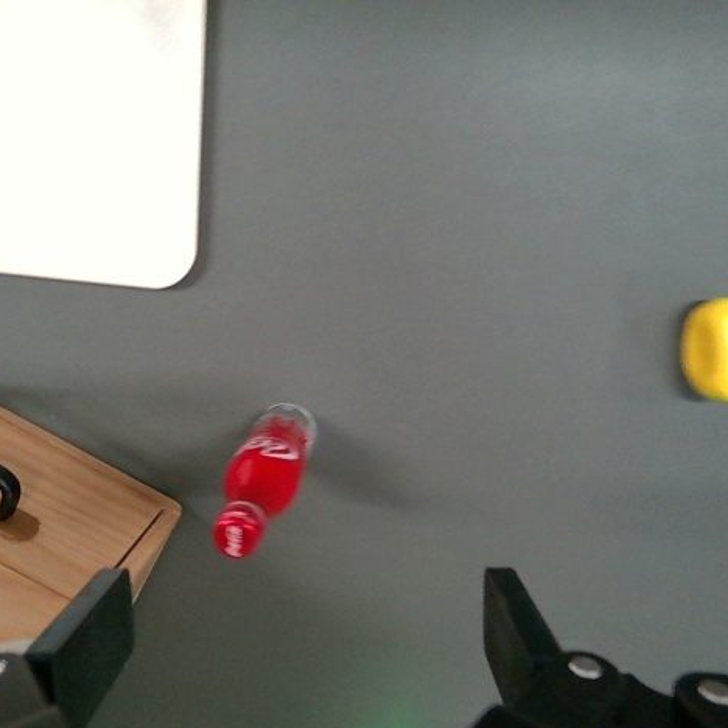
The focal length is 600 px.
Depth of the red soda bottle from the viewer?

407 mm

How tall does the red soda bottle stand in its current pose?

183 mm

